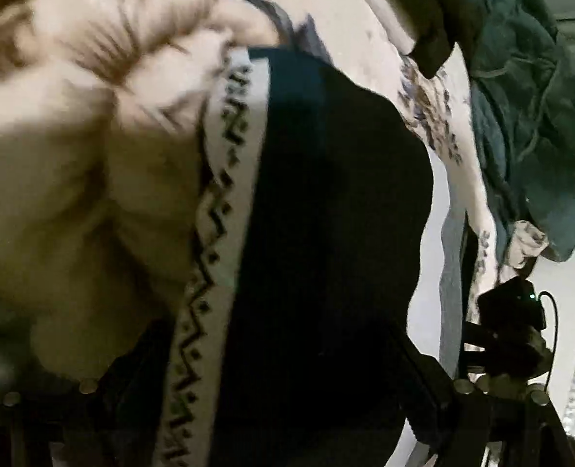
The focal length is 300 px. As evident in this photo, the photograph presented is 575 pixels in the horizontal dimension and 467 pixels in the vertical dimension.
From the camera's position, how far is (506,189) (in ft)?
1.650

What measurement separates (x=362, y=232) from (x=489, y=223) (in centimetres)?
51.9

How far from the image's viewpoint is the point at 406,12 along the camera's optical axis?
9.51 inches

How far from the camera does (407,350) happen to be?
88mm

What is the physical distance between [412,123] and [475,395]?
0.789ft

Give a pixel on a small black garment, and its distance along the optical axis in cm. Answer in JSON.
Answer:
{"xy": [320, 228], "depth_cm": 9.7}

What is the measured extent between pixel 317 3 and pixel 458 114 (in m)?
0.311

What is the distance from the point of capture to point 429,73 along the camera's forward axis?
0.294 m

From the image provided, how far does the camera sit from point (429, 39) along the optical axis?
26.9 centimetres

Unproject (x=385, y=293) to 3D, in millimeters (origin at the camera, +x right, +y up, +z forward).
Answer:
(38, -23, 110)

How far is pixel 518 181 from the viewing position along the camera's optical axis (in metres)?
0.535

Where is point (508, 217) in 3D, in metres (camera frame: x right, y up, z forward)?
(0.483, 0.040, 0.524)

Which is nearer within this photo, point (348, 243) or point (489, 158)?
point (348, 243)

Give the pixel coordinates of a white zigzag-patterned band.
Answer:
(217, 214)

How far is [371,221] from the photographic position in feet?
0.360

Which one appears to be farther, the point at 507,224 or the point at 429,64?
the point at 507,224

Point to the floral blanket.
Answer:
[51, 131]

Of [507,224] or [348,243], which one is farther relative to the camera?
[507,224]

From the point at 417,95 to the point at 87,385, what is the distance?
0.328 metres

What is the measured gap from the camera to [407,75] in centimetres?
24.8
